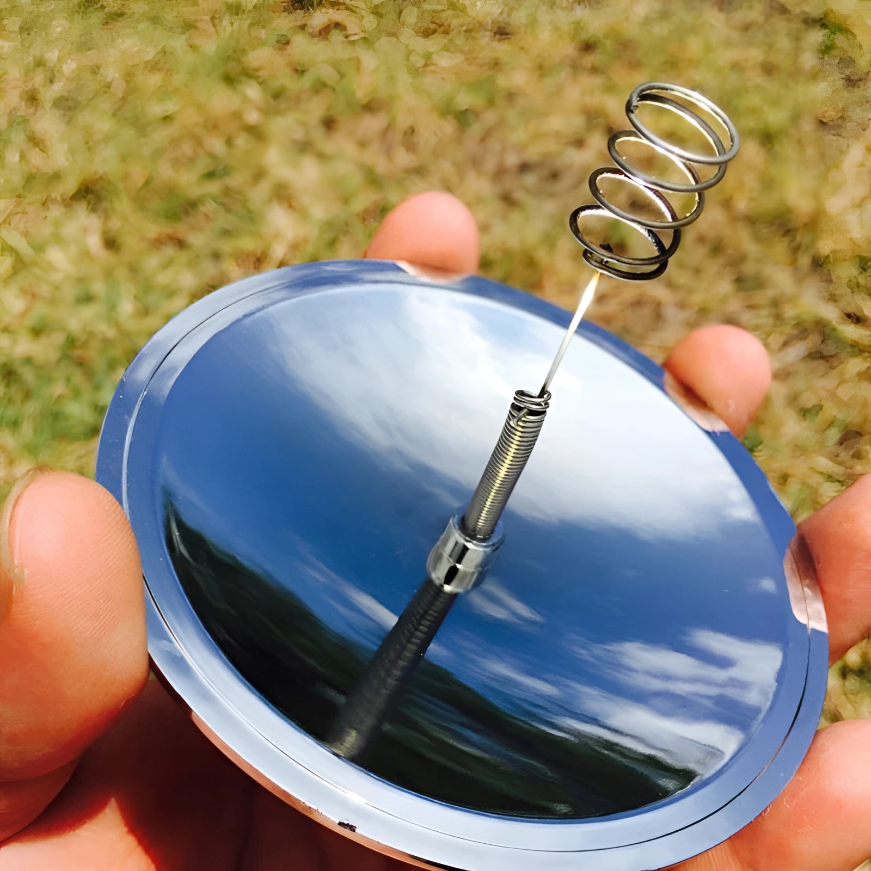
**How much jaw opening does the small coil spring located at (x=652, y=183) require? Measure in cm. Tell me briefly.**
1.4 cm

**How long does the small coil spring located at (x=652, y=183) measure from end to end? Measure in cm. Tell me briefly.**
Maybe 2.6 cm.

